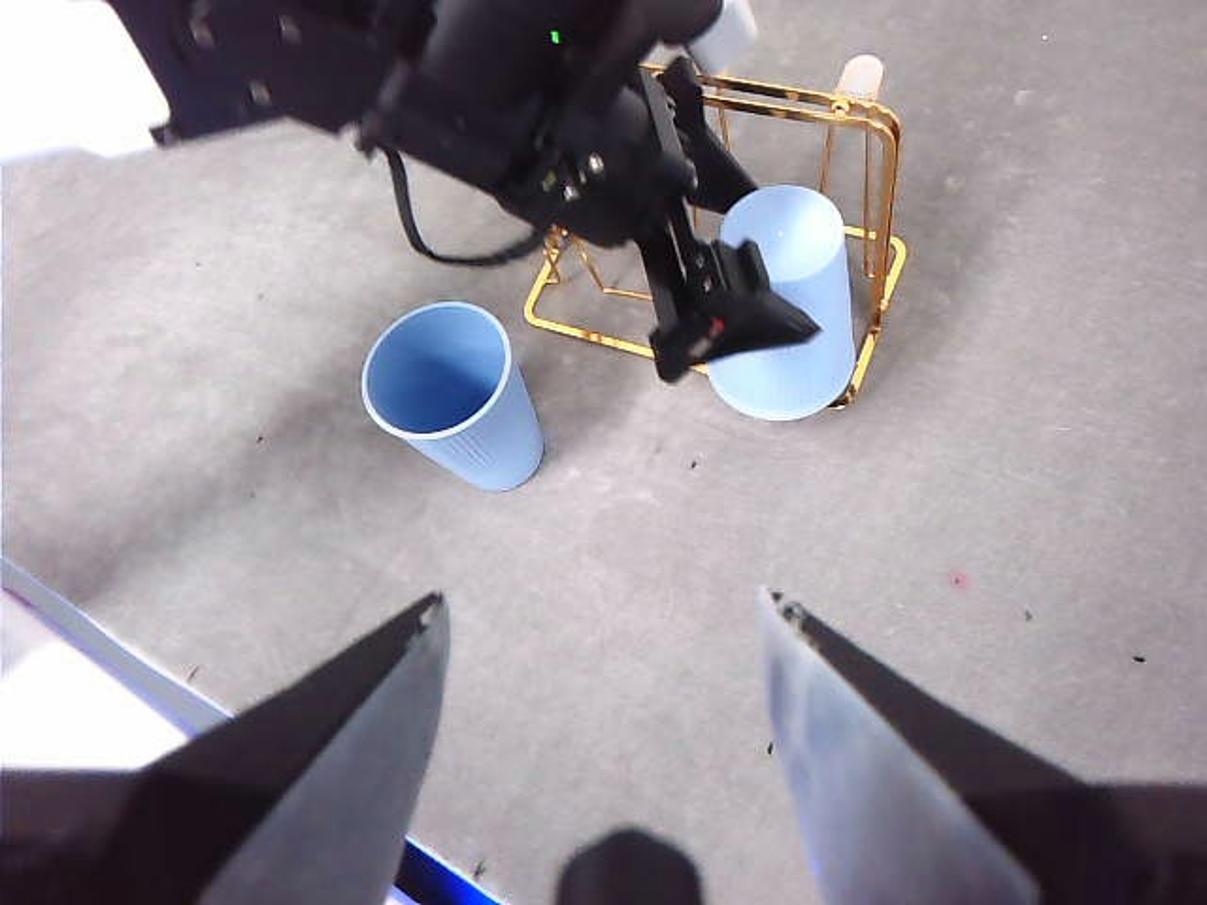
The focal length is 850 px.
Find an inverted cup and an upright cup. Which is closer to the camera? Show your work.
Inverted cup: at (817, 364), depth ≈ 42.9 cm
Upright cup: at (451, 393), depth ≈ 51.9 cm
Depths: 42.9 < 51.9
Answer: inverted cup
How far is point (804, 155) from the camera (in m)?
0.59
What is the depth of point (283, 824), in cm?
7.6
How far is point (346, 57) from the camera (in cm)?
25.6
